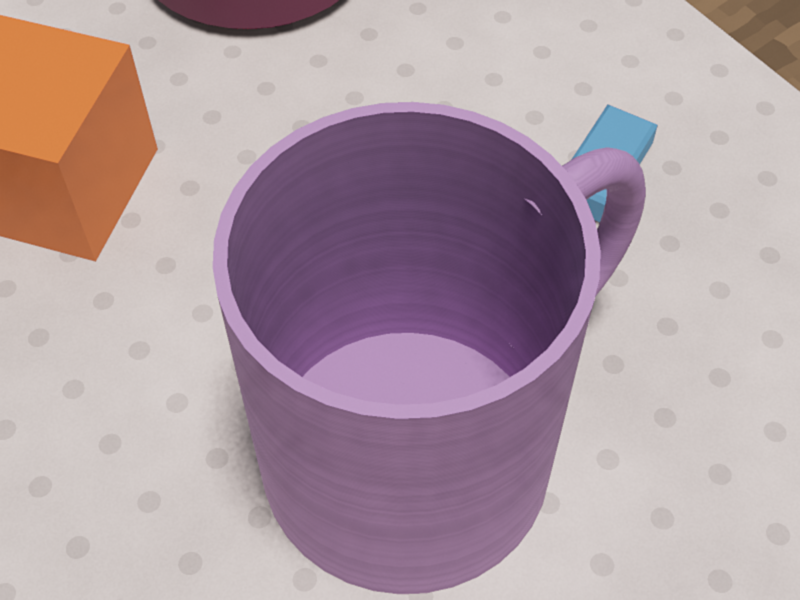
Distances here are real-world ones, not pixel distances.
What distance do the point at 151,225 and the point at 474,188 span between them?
133mm

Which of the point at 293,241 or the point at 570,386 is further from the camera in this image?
the point at 293,241

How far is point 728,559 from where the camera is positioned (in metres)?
0.312

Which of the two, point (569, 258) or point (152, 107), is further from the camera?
point (152, 107)

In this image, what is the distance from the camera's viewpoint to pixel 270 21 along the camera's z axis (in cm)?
41.1

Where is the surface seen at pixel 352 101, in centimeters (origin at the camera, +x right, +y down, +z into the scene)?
(-1.6, -6.8, 40.2)

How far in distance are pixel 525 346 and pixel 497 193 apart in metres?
0.054

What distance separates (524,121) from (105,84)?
5.49 inches

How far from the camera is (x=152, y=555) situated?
1.028ft

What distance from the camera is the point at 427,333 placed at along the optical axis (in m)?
0.345

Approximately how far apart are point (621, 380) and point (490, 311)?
49 mm

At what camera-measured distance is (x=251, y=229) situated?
264mm

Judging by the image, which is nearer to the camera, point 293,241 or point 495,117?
point 293,241

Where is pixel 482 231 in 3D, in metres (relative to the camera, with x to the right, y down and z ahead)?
(0.021, -0.017, 0.295)

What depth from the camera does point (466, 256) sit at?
0.307 metres

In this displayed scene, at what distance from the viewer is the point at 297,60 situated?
41.2 cm

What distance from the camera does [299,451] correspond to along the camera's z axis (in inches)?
9.92

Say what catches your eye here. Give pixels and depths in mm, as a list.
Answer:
- mug (413, 312): 337 mm
